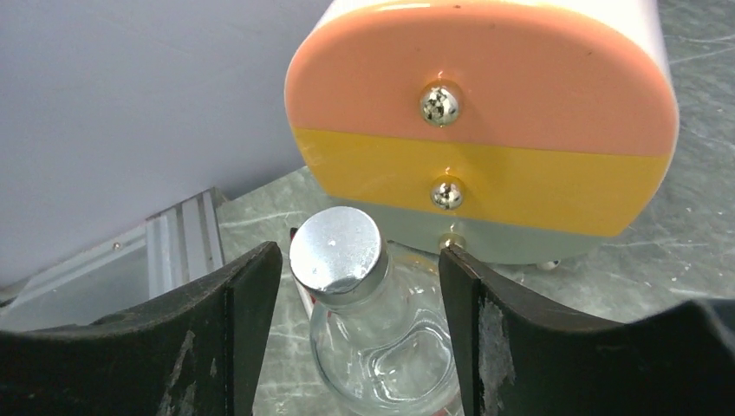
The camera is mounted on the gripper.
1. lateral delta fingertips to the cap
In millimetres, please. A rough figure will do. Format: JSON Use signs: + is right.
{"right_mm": -6}
